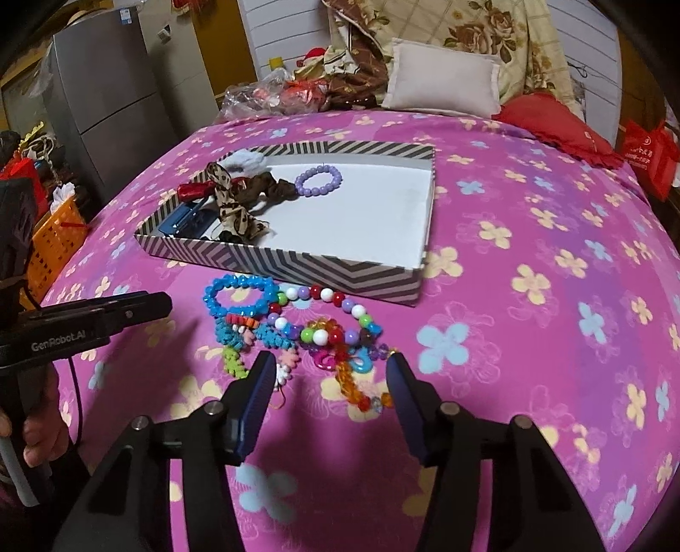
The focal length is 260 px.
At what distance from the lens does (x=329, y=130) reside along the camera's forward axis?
1.599 ft

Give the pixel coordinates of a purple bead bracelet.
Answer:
(319,180)

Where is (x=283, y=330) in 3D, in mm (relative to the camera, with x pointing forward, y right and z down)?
(169, -29, 26)

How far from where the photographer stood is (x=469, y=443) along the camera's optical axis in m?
0.056

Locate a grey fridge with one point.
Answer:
(106, 93)

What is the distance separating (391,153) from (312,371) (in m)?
0.286

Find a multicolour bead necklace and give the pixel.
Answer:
(327, 322)

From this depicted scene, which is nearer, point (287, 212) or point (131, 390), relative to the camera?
point (131, 390)

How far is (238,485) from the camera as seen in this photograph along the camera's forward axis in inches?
4.47

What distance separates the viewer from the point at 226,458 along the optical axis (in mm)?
63

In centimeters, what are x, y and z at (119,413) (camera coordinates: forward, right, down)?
(14.8, -17.7, 10.4)

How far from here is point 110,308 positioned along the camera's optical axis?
0.372ft

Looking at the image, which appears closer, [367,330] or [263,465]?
[263,465]

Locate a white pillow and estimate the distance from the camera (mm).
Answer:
(442, 81), 589 mm

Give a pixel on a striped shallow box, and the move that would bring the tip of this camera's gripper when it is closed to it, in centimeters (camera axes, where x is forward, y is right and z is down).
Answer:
[340,272], offset (4.2, 0.7, -4.9)

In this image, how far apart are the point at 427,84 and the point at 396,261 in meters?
0.825

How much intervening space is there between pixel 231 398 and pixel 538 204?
36.1cm

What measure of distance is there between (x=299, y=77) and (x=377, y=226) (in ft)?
3.297

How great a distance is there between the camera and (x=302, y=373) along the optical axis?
157 millimetres

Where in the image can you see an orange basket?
(51, 242)

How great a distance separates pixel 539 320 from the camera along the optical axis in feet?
0.477

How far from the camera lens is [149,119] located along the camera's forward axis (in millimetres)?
930

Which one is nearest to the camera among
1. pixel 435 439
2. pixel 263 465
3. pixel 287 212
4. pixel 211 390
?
pixel 435 439
